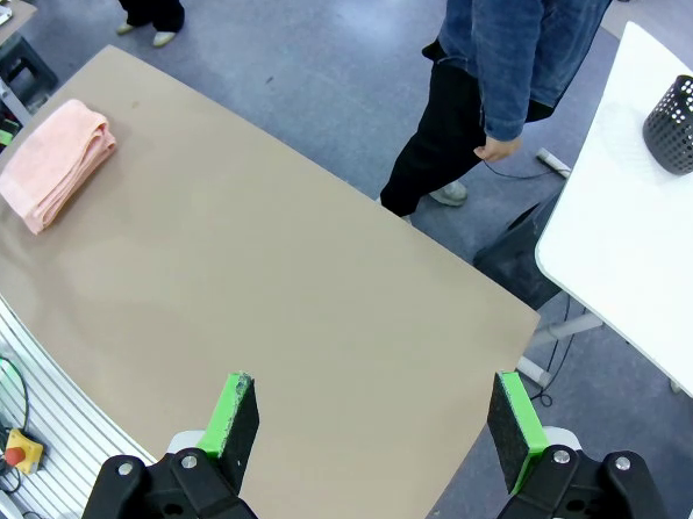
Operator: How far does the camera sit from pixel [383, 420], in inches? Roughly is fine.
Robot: 26
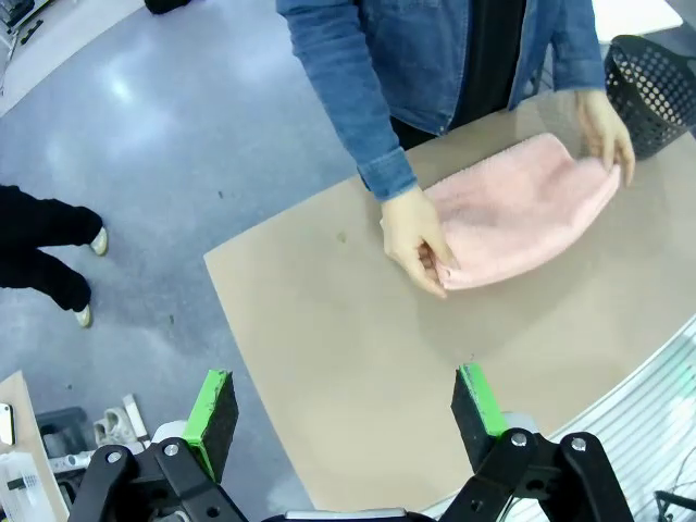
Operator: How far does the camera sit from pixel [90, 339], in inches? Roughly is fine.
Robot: 66
